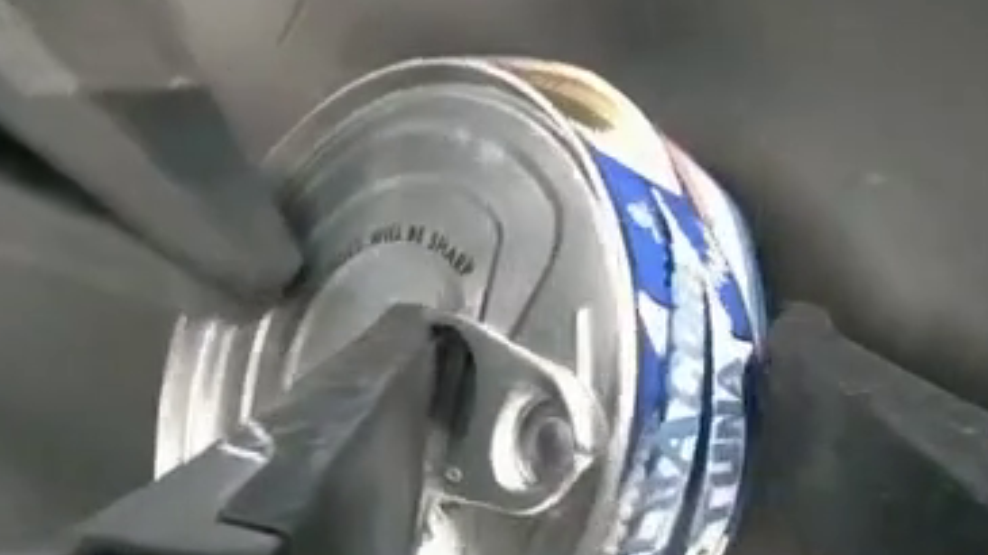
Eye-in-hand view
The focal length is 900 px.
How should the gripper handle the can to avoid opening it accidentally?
It should grasp the can firmly by its outer sides and avoid pulling on the ring tab.
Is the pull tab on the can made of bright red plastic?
No, the pull tab is silver-coloured and appears to be metal.
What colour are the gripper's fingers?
The gripper's fingers are dark grey.
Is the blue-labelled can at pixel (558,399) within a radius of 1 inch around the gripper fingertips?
yes
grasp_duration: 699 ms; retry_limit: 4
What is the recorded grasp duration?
The recorded grasp duration is 699 ms.
